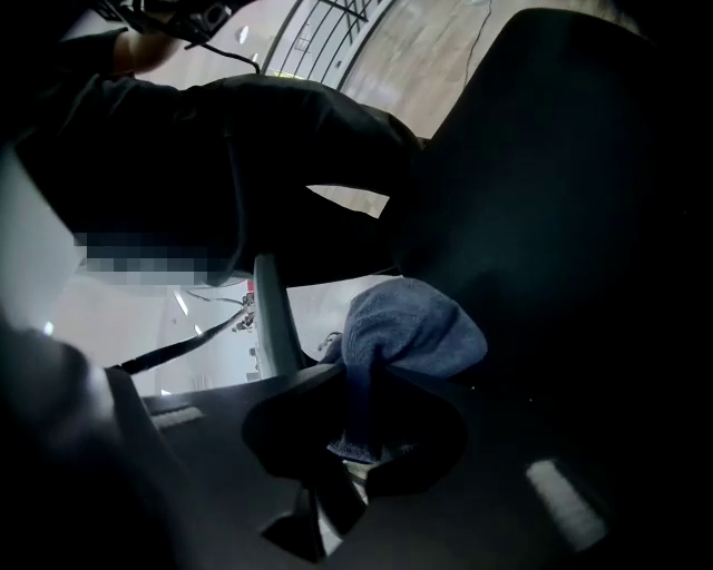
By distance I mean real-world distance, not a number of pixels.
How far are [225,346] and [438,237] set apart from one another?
5.38 meters

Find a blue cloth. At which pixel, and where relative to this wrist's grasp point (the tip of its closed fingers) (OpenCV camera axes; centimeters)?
[409,330], offset (4.0, -2.3, 0.0)

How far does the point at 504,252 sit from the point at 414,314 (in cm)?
11.5

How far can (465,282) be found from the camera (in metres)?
0.17

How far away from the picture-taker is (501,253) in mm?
132

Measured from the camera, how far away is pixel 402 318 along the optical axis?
0.358 feet

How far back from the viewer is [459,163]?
15.6 centimetres

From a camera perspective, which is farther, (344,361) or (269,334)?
(269,334)

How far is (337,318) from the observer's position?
57.17 inches

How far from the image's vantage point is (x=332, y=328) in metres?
1.54

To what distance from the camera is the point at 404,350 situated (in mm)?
103

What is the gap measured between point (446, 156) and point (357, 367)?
25.3 cm

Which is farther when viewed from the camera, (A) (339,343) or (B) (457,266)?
(B) (457,266)

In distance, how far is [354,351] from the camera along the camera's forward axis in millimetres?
101

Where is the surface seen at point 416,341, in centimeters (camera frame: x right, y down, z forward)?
(3.7, 3.8, 10.5)

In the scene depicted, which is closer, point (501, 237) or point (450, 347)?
point (450, 347)

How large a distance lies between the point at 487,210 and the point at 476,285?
78 mm

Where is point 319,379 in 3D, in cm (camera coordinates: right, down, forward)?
(-2.0, 4.7, 7.6)
